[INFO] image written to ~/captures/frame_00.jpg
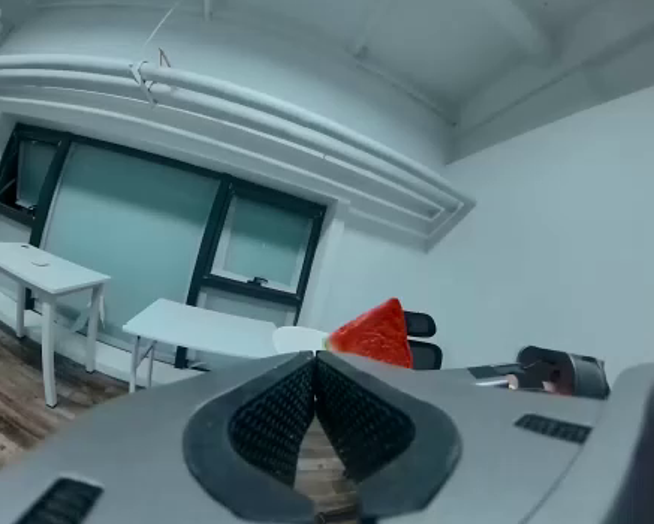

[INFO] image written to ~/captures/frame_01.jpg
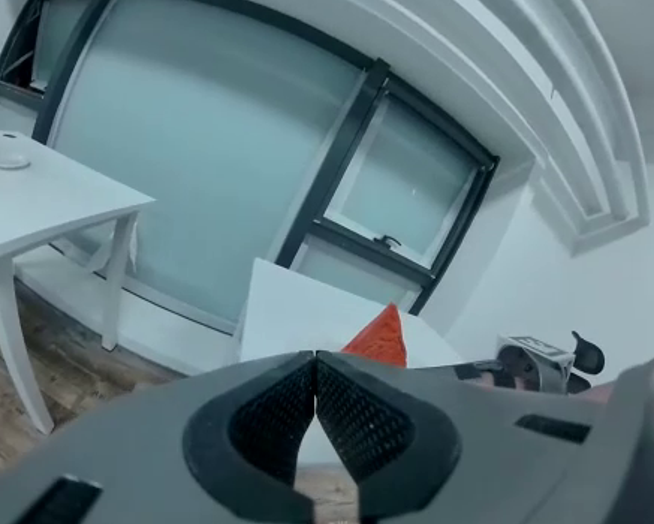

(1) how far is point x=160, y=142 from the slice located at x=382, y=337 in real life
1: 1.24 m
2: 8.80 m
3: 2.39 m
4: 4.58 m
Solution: 1: 1.24 m
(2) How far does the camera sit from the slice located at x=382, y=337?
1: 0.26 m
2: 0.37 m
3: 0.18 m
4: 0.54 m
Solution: 3: 0.18 m
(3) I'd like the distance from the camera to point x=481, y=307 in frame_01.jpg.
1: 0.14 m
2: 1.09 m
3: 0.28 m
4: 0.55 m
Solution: 2: 1.09 m
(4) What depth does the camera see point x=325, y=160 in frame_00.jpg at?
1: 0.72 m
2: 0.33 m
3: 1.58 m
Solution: 3: 1.58 m
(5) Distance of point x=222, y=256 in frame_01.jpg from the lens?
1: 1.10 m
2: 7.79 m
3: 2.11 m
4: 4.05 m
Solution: 1: 1.10 m
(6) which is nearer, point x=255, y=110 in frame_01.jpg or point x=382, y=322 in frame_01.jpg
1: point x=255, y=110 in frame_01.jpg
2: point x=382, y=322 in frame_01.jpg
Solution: 2: point x=382, y=322 in frame_01.jpg
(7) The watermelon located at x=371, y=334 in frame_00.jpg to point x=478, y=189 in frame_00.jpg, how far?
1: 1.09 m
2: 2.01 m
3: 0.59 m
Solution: 2: 2.01 m
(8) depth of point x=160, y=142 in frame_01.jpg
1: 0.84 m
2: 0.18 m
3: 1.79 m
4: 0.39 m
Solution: 1: 0.84 m
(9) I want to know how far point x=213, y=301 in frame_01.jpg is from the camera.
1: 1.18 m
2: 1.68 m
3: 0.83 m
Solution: 1: 1.18 m
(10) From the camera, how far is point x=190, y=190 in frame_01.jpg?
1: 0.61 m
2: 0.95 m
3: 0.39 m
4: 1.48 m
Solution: 2: 0.95 m
